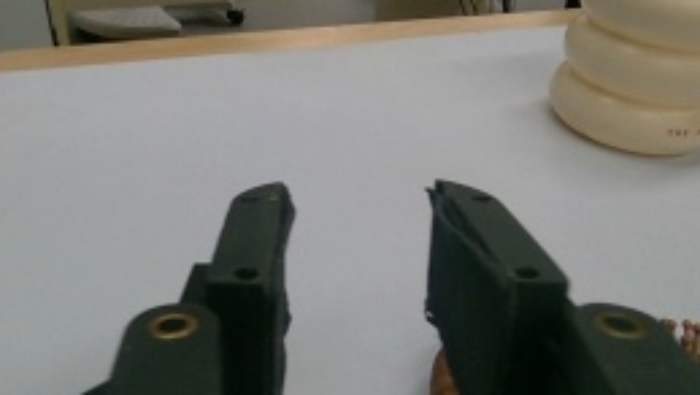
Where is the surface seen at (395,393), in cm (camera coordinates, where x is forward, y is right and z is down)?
(20.6, 1.6, 6.8)

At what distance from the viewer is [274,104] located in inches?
14.96

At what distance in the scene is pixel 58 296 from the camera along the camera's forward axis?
0.734 ft

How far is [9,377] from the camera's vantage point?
191mm

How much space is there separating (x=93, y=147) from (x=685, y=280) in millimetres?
302

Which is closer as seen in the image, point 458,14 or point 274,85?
point 274,85

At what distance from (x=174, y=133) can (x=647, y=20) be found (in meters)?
0.267

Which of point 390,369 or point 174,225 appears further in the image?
point 174,225

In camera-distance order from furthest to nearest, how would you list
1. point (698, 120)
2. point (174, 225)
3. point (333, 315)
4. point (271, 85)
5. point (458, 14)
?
point (458, 14) > point (271, 85) > point (698, 120) > point (174, 225) > point (333, 315)

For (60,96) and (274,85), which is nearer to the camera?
(60,96)

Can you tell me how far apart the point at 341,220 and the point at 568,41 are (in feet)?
0.647

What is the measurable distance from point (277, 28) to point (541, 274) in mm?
2248

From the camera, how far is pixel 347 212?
11.43 inches

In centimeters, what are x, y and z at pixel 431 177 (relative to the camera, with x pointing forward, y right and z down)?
(32.5, 4.3, -1.1)

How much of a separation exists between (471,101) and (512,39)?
0.147 metres

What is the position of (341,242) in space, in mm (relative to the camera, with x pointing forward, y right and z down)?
(271, -4, 21)

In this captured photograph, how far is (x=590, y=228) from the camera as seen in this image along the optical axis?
30.1 cm

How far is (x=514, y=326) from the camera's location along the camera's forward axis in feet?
0.252

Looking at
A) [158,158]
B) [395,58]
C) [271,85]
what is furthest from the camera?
[395,58]

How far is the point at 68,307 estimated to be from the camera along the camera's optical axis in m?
0.219

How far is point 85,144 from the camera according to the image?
0.316m

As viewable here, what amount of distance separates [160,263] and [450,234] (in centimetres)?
18.0

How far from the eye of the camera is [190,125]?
0.345 meters
